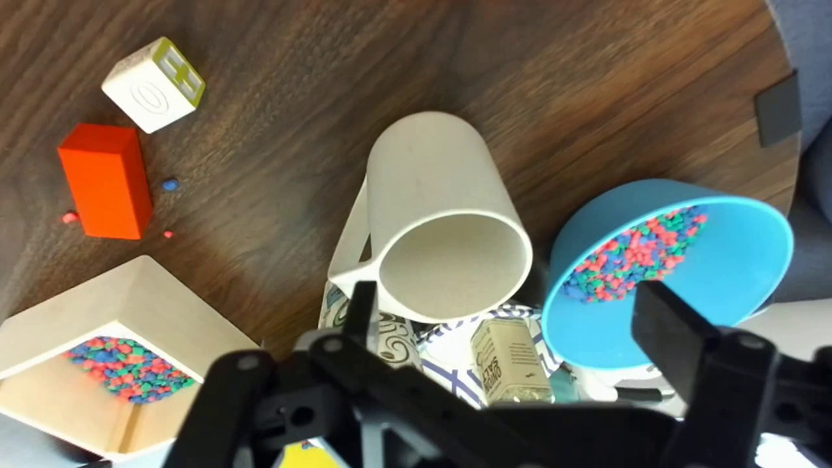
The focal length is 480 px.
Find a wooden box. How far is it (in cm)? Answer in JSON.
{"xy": [134, 304], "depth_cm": 31.1}
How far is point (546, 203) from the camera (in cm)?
35.8
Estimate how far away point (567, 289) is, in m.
0.410
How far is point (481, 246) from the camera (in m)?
0.276
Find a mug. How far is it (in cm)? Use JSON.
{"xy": [475, 273], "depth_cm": 27.4}
